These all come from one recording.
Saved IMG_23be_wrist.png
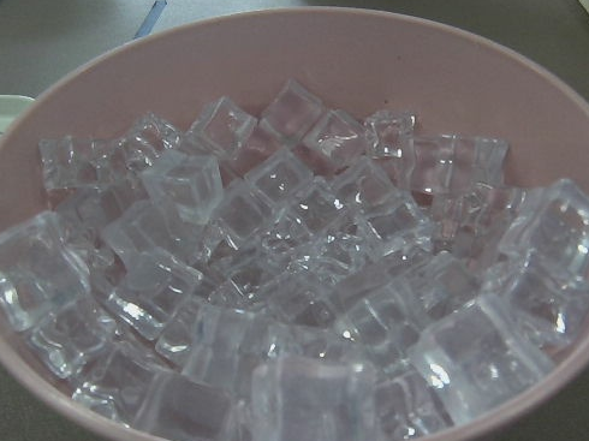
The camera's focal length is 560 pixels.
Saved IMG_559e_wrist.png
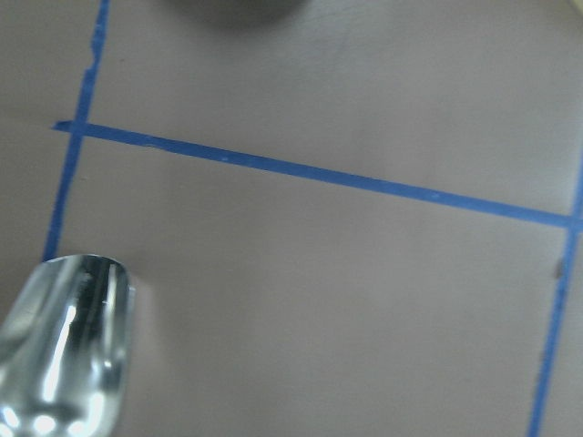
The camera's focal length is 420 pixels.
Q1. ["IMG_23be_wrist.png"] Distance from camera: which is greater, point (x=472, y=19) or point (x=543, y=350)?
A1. Point (x=472, y=19).

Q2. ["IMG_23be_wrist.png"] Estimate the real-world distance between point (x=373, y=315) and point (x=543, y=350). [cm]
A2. 5 cm.

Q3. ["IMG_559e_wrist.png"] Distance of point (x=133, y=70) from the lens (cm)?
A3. 33 cm.

